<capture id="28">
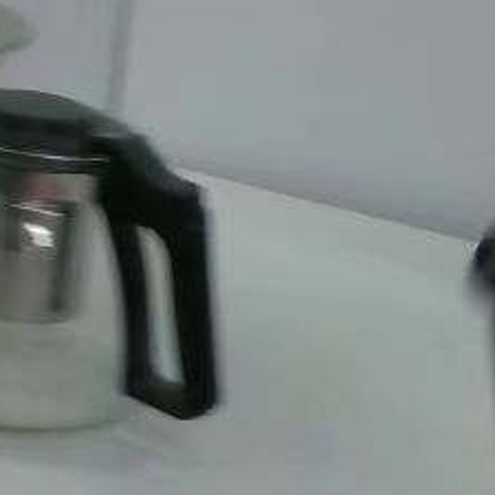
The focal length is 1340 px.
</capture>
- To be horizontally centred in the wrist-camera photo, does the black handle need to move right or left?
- Right.
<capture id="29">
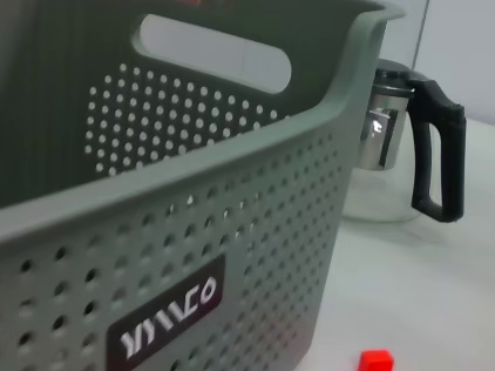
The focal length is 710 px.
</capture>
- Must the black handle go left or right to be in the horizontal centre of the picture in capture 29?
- Left.
